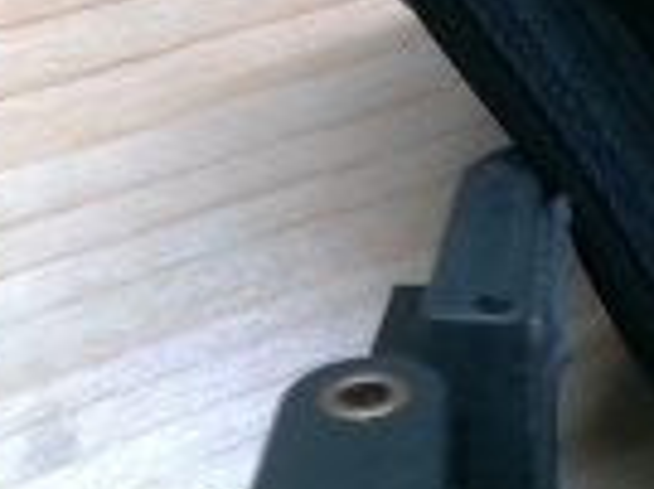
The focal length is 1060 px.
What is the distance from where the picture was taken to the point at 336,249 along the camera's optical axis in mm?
141

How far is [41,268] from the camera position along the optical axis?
14.2cm

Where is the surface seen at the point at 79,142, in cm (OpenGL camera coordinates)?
(-3.1, 1.4, -14.9)

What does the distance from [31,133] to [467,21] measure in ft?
0.265

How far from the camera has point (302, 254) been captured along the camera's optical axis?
0.462 ft

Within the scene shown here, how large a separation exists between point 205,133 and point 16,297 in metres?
0.031

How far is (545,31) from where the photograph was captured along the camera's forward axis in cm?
8.6

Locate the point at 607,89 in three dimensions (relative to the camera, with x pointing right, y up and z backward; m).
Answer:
(0.024, 0.013, -0.088)

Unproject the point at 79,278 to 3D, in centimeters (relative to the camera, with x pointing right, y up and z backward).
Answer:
(-2.9, -0.4, -14.1)

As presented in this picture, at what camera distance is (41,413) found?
0.134 m

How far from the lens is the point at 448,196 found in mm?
144

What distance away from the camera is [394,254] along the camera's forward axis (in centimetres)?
14.0

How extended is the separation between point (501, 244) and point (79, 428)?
0.223 feet

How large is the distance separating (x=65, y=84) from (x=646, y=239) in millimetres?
94

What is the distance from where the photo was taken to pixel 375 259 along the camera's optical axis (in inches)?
5.50

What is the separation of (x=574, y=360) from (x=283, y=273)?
39 mm

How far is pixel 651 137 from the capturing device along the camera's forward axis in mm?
89

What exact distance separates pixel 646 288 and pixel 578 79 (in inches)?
0.73
